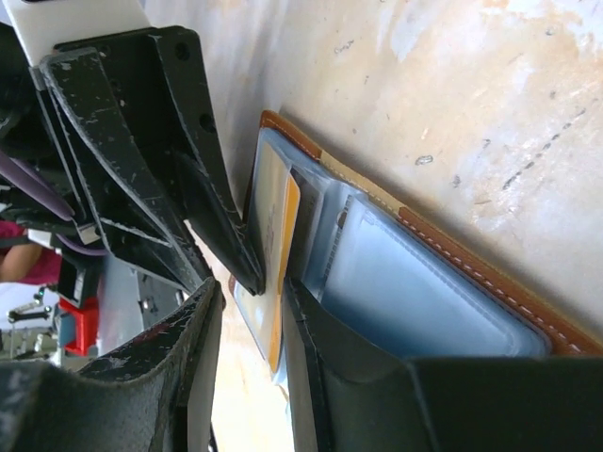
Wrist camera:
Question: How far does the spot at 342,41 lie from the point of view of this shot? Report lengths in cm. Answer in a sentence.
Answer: The spot at 342,41 is at a depth of 15.5 centimetres.

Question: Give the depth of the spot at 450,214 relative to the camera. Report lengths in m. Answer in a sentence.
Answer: The spot at 450,214 is at a depth of 0.111 metres.

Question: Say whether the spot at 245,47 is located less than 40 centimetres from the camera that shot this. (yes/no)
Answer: Yes

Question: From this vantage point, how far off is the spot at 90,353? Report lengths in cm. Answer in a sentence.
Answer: The z-distance from the camera to the spot at 90,353 is 86.1 centimetres.

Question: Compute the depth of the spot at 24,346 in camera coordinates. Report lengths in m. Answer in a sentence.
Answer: The spot at 24,346 lies at roughly 2.907 metres from the camera.

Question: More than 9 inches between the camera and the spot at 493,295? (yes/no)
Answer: No

